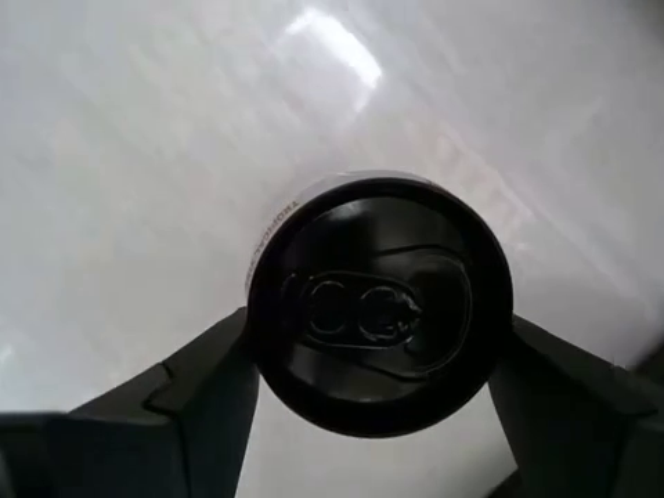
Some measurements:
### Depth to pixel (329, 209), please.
0.090 meters

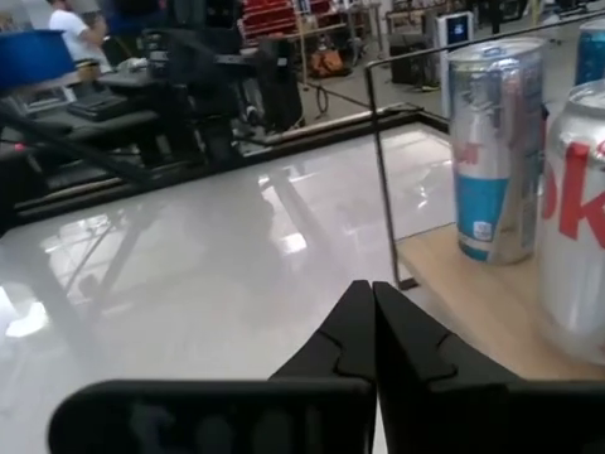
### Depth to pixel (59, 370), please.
0.343 meters

